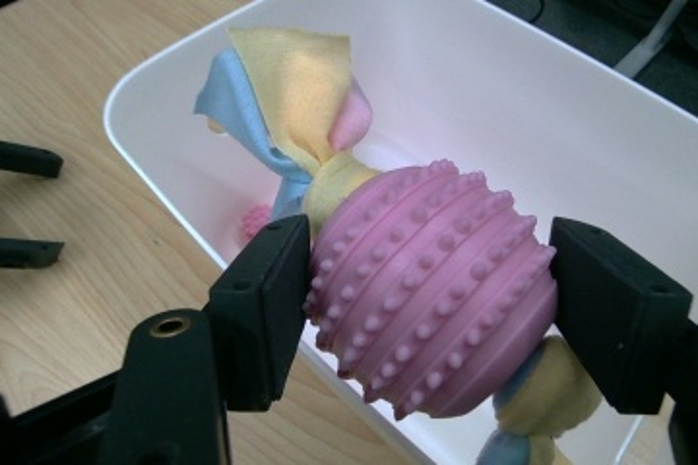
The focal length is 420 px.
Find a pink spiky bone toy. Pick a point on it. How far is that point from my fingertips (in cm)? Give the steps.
Where the fingertips would meet: at (428, 256), depth ≈ 11.2 cm
Pink spiky bone toy: at (431, 305), depth ≈ 7.9 cm
Forward = object depth − fingertip depth = 7.9 − 11.2 = -3.3 cm
Right of the fingertips ≈ -0.2 cm
Down from the fingertips ≈ 0.7 cm
Distance = √(forward² + right² + down²) = √((-3.3)² + (-0.2)² + 0.7²) = 3.4 cm
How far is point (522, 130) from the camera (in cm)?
25.0
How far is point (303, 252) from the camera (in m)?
0.09
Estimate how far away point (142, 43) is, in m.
0.41
